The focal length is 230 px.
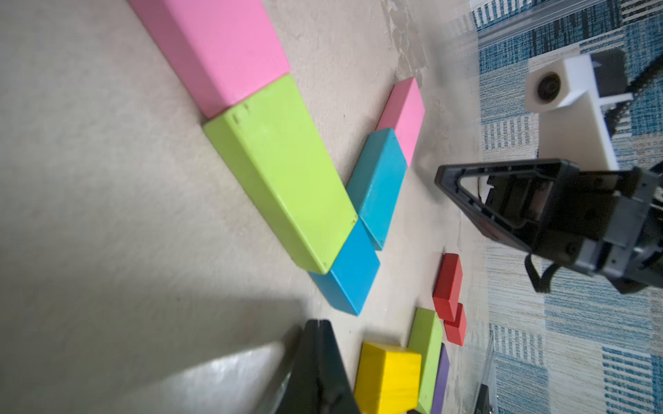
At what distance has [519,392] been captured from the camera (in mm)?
567

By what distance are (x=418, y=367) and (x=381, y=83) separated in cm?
16.9

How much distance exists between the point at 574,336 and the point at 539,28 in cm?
66.1

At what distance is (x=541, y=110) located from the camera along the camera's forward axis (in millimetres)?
185

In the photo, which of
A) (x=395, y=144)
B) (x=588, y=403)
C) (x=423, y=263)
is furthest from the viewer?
(x=588, y=403)

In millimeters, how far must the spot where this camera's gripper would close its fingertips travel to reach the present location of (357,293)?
21

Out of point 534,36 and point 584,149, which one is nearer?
point 584,149

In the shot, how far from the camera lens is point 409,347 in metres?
0.169

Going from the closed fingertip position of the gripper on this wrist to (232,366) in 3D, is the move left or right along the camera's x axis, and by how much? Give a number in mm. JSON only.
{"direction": "left", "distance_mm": 26}

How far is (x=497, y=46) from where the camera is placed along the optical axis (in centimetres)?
59.1

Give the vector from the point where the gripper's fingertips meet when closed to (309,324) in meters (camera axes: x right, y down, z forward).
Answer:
(-0.004, -0.007, -0.007)

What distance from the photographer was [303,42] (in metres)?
0.096

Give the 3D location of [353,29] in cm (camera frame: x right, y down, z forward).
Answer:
(1.8, -8.8, 12.6)

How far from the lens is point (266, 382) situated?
0.076 meters

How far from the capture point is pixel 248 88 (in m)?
0.062

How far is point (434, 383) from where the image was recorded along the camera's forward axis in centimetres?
17.0

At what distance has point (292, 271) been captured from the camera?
0.086 metres

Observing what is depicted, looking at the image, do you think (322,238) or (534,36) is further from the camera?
(534,36)

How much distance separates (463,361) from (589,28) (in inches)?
27.41

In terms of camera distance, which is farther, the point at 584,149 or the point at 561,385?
the point at 561,385

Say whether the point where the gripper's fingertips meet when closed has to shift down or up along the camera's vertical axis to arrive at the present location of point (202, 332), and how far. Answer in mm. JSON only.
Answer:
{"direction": "up", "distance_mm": 18}

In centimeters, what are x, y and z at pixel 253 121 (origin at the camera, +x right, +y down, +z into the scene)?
(-1.8, -2.0, 6.2)

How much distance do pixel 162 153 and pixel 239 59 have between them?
30 mm

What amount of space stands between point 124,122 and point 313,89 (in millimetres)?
69

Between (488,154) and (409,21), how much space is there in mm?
559

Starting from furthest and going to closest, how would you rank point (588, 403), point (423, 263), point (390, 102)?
point (588, 403)
point (423, 263)
point (390, 102)

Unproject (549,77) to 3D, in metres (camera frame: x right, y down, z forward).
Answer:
(0.178, -0.090, 0.180)
